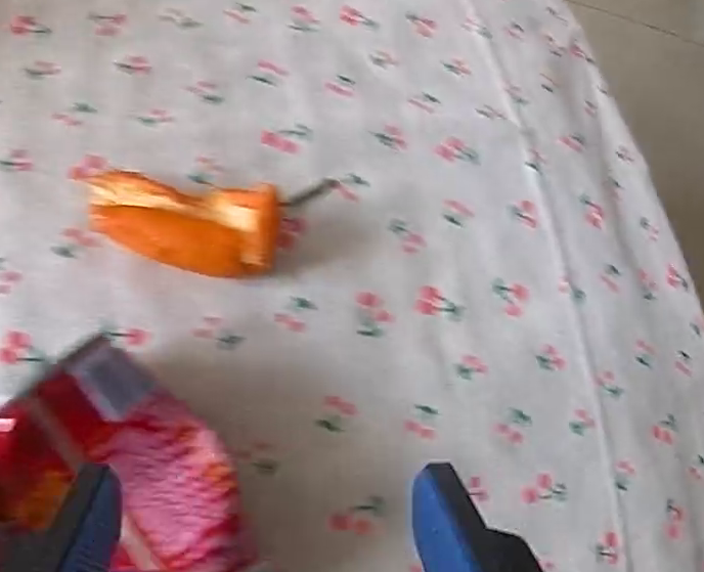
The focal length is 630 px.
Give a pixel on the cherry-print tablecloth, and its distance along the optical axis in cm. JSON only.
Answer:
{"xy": [394, 105], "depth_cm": 27.6}

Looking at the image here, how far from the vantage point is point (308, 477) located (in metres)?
0.20

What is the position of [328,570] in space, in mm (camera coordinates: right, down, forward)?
(-6, 94, 194)

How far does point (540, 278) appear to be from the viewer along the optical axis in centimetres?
26.6

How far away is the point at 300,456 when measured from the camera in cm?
20.6

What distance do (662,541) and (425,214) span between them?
0.18 m

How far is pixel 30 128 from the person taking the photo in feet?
0.71

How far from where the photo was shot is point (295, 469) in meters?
0.20

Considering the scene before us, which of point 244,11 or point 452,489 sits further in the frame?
point 244,11

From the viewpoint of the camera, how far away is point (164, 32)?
10.01 inches

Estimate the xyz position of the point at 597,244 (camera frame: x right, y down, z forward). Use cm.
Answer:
(11.7, -2.1, 28.5)

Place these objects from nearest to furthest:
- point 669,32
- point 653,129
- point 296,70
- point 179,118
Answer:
point 179,118
point 296,70
point 653,129
point 669,32

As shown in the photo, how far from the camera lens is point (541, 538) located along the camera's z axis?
0.725ft

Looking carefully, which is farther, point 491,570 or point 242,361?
point 242,361

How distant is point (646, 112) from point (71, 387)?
3.129 ft

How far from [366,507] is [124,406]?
9.2cm

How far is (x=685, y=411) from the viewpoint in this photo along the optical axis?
0.27 metres

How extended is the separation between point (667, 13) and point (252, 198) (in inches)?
47.44
